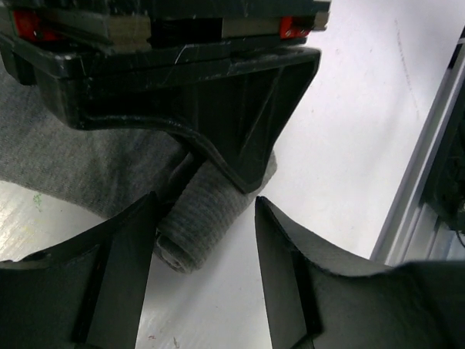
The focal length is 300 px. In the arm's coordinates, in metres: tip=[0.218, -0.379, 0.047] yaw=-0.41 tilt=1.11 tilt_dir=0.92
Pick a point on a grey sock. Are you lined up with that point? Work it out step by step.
Grey sock: at (50, 149)
Where the gripper would land if lowered straight down: (205, 201)
Offset right in the image ≈ -0.072 m
Offset up in the image ≈ 0.025 m
Image right, in the arm's axes = (cos(yaw), sin(yaw)) = (cos(-0.41), sin(-0.41)) = (0.917, -0.399)
Image up, in the arm's axes = (-sin(yaw), cos(yaw)) = (0.399, 0.917)
Move = offset right · image right + offset up · image up = -0.072 · (0.917, -0.399) + 0.025 · (0.399, 0.917) = (-0.056, 0.052) m
Goal = tip + move = (0.218, -0.379) + (-0.056, 0.052) = (0.162, -0.327) m
Distance to move = √((-0.056)² + 0.052²) = 0.076 m
Lined up (within 0.02 m)? 0.076 ≥ 0.02, so no
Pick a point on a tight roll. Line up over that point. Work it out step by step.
Tight roll: at (204, 226)
Where the gripper would land if lowered straight down: (205, 201)
Offset right in the image ≈ 0.000 m
Offset up in the image ≈ -0.012 m
Image right, in the arm's axes = (cos(yaw), sin(yaw)) = (cos(-0.41), sin(-0.41)) = (0.917, -0.399)
Image up, in the arm's axes = (-sin(yaw), cos(yaw)) = (0.399, 0.917)
Move = offset right · image right + offset up · image up = 0.000 · (0.917, -0.399) + (-0.012) · (0.399, 0.917) = (-0.005, -0.011) m
Goal = tip + move = (0.218, -0.379) + (-0.005, -0.011) = (0.213, -0.390) m
Distance to move = √((-0.005)² + (-0.011)²) = 0.012 m
Lined up before the move (within 0.02 m)? 0.012 < 0.02, so yes
